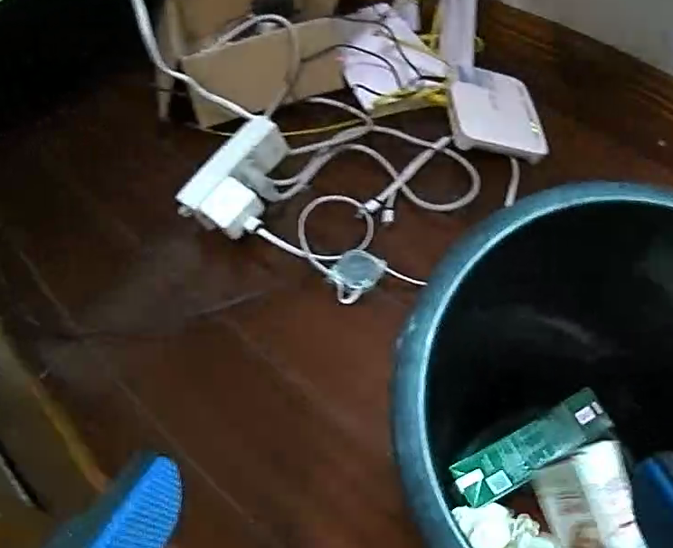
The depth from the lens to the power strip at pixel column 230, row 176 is 22.6 in.
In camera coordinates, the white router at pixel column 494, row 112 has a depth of 24.3 in.
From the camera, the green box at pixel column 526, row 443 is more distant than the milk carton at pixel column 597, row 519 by 2.2 in.
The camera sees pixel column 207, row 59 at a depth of 24.7 in.
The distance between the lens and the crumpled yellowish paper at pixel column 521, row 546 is 11.7 in.
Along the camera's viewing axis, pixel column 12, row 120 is 31.9 in out.
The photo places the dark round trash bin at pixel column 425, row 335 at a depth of 9.2 in.
